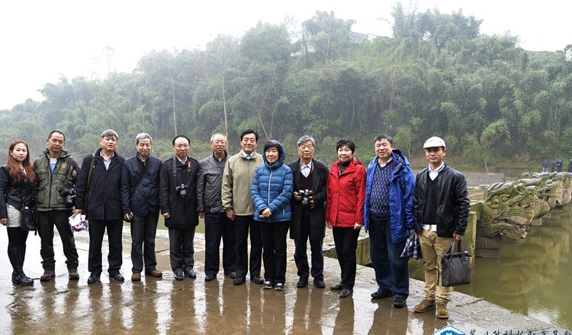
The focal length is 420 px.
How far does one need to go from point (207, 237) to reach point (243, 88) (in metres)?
23.5

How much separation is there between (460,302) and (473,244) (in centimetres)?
421

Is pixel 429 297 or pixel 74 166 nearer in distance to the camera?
pixel 429 297

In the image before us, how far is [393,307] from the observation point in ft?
10.9

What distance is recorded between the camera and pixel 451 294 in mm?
3596

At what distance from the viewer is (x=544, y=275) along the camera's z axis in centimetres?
781

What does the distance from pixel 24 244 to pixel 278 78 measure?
24.2 m

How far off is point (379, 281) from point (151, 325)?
1860mm

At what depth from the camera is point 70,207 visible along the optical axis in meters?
3.86

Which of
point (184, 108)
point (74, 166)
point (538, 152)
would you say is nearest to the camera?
point (74, 166)

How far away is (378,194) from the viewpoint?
3.36 m

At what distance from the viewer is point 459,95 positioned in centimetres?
2538

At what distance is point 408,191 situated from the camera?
3.27 metres

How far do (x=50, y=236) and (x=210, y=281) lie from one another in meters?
1.54

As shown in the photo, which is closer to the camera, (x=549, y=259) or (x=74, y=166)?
(x=74, y=166)

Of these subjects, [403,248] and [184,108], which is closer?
[403,248]

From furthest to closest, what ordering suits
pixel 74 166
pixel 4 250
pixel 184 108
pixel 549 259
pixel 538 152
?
pixel 184 108 → pixel 538 152 → pixel 549 259 → pixel 4 250 → pixel 74 166

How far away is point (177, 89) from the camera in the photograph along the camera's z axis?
31.1 meters

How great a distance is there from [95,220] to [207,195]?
104cm

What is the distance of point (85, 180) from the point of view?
3823mm

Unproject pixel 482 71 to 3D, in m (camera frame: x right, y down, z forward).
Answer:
(12.02, -5.88, 25.87)

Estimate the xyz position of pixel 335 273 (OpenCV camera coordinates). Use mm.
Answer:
(499, 1078, 4280)

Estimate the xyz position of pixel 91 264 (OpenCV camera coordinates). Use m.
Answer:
(-1.81, 0.90, 3.88)
